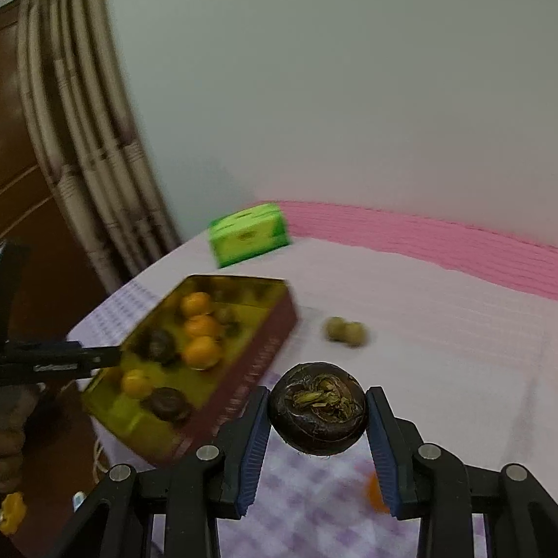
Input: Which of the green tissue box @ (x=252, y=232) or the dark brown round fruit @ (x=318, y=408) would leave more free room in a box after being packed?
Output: the dark brown round fruit
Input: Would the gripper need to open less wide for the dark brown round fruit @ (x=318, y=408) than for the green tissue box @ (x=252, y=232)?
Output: yes
